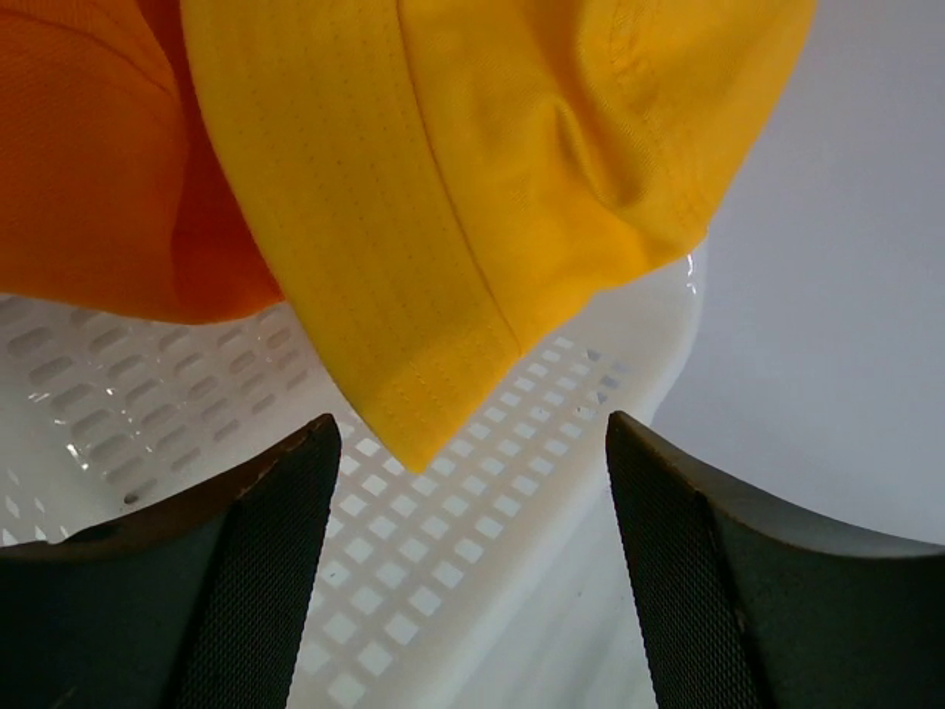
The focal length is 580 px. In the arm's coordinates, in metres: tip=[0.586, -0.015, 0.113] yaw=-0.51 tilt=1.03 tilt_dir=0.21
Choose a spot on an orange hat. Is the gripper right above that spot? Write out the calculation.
Orange hat: pixel (104, 177)
Going straight down, the gripper lands at: (275, 361)
Offset right in the picture ≈ -0.063 m
Offset up in the picture ≈ 0.061 m
Picture right, in the arm's axes = (cos(yaw), sin(yaw)) = (cos(-0.51), sin(-0.51)) = (0.873, -0.488)
Picture up, in the arm's axes = (-sin(yaw), cos(yaw)) = (0.488, 0.873)
Move = offset right × picture right + offset up × picture up = -0.063 × (0.873, -0.488) + 0.061 × (0.488, 0.873) = (-0.025, 0.084) m
Target = tip + move = (0.586, -0.015) + (-0.025, 0.084) = (0.561, 0.069) m
Distance to move = √((-0.025)² + 0.084²) = 0.088 m
Lined up (within 0.02 m)? 0.088 ≥ 0.02, so no
